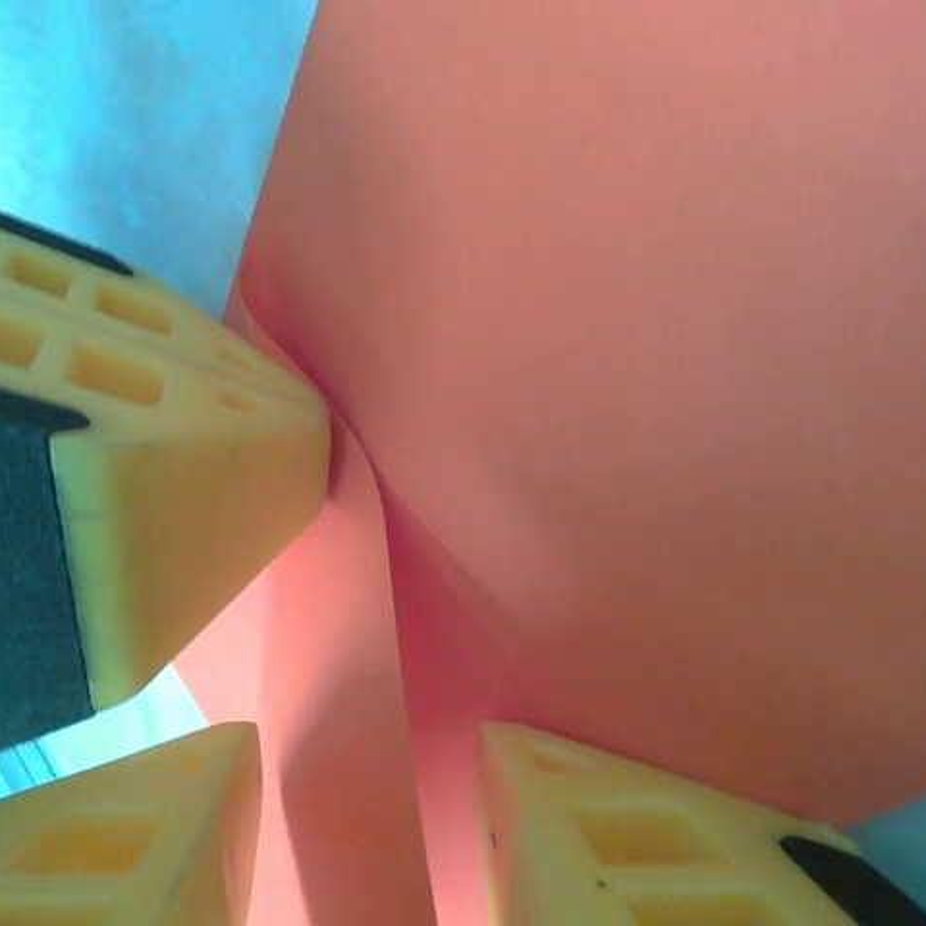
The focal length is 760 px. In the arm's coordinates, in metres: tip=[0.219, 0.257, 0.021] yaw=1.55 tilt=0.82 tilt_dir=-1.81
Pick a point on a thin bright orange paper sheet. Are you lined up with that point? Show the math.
Thin bright orange paper sheet: at (624, 271)
Going straight down, the gripper lands at: (443, 712)
Offset right in the image ~ 0.021 m
Offset up in the image ~ 0.058 m
Image right, in the arm's axes = (cos(yaw), sin(yaw)) = (cos(1.55), sin(1.55)) = (0.021, 1.000)
Image up, in the arm's axes = (-sin(yaw), cos(yaw)) = (-1.000, 0.021)
Move = offset right * image right + offset up * image up = 0.021 * (0.021, 1.000) + 0.058 * (-1.000, 0.021) = (-0.058, 0.022) m
Goal = tip + move = (0.219, 0.257) + (-0.058, 0.022) = (0.161, 0.279) m
Length of the move = sqrt((-0.058)**2 + 0.022**2) = 0.062 m
Lined up (within 0.02 m)? 0.062 >= 0.02, so no
